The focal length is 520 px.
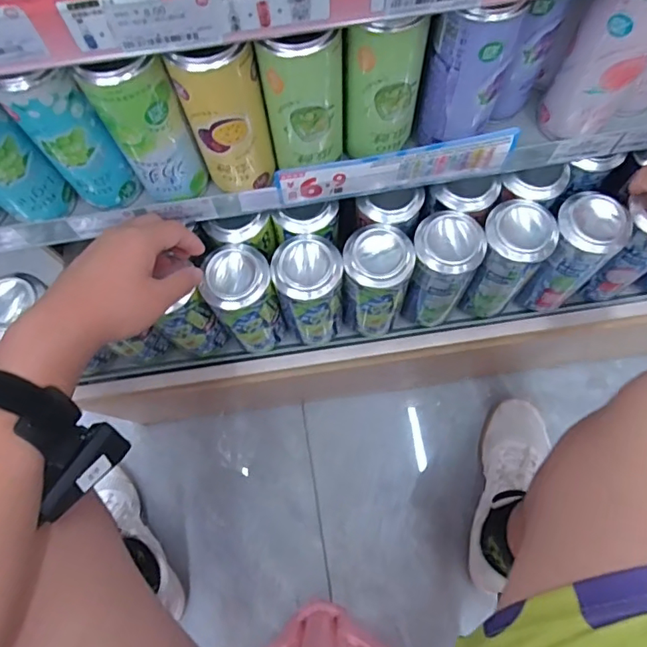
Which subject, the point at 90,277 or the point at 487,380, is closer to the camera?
the point at 90,277

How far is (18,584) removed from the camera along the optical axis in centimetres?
31.3

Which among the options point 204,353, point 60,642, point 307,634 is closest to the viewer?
point 60,642

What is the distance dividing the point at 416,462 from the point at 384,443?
2.34 inches

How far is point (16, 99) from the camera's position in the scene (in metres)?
0.340

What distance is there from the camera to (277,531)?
85.8 cm

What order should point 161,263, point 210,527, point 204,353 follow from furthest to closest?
point 210,527 → point 204,353 → point 161,263

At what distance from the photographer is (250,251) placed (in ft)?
1.587

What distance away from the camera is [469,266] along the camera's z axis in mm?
488

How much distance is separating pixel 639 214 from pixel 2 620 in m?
0.587

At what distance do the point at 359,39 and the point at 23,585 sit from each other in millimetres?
401

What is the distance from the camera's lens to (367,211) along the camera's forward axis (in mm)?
512

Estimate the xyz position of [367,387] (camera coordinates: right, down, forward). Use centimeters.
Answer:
(7.4, 10.9, 89.1)

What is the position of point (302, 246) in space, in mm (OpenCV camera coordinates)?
(-19, -69, 469)

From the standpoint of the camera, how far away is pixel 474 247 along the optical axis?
47.2 cm

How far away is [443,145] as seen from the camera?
0.431 metres

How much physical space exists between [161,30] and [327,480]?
717mm

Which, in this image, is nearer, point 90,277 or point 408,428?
point 90,277

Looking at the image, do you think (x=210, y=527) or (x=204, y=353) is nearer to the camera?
(x=204, y=353)

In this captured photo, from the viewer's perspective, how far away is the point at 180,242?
1.447 feet

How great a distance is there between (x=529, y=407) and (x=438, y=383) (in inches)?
5.81

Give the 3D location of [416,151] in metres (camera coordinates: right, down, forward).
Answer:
(0.076, -0.141, 0.428)

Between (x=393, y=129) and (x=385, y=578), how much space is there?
0.693m
